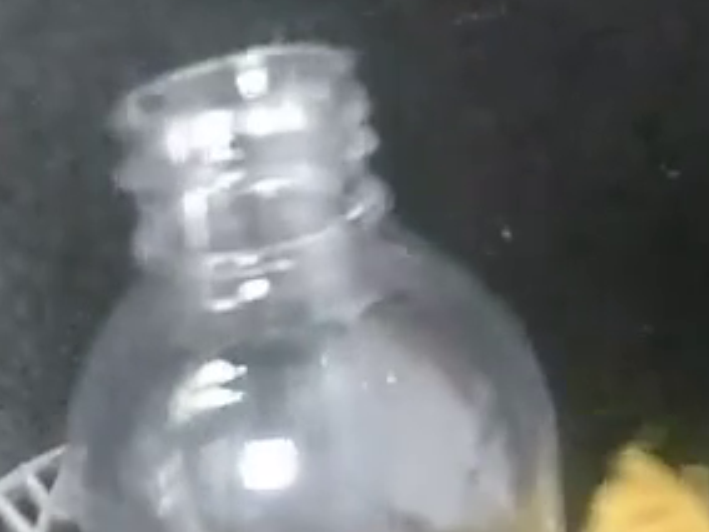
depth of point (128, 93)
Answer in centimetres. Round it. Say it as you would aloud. Eleven centimetres.
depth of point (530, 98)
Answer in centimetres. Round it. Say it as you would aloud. Eleven centimetres.
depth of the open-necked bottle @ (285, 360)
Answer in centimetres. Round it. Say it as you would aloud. Ten centimetres.
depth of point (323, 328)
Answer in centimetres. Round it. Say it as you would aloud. Ten centimetres.
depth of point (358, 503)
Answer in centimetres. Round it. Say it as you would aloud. Ten centimetres.
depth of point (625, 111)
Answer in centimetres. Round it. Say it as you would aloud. Twelve centimetres.
